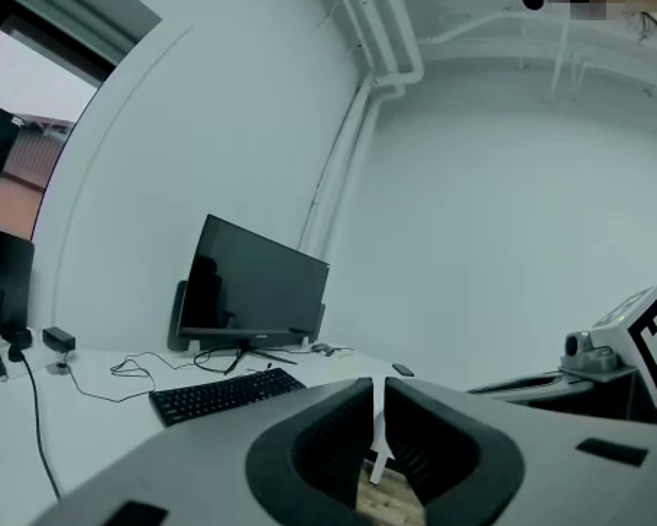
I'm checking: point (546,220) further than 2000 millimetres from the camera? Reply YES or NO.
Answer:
NO
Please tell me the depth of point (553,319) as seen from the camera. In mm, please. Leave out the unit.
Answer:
792
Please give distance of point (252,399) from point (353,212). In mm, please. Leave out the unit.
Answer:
1293
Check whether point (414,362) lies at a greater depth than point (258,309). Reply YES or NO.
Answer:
YES
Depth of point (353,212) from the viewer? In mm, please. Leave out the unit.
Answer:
1531
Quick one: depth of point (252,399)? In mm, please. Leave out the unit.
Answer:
522
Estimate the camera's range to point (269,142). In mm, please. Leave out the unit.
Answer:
1003
